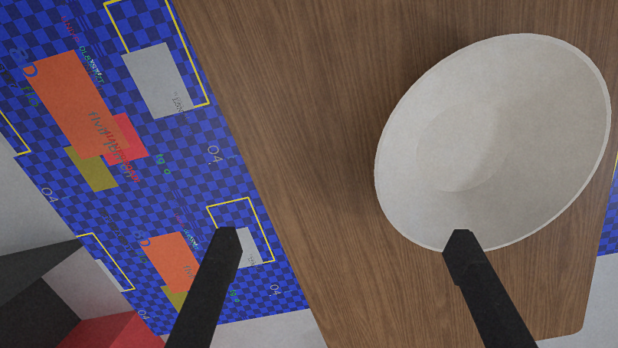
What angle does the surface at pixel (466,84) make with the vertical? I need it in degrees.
about 52°
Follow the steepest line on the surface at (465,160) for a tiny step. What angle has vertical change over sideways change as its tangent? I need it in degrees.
about 0°
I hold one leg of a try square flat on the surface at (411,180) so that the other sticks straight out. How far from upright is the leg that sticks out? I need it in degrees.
about 36°
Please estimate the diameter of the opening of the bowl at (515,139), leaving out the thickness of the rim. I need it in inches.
about 6 in
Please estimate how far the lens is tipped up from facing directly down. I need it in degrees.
about 22°
